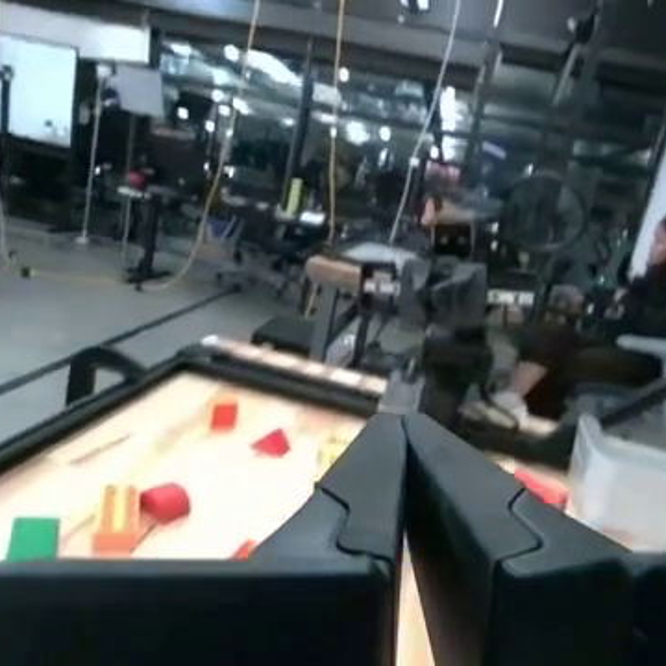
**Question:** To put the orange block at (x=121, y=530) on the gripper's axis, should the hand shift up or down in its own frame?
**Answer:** Down.

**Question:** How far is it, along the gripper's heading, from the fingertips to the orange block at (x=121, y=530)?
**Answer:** About 0.276 m.

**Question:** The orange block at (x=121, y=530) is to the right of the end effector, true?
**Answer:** No.

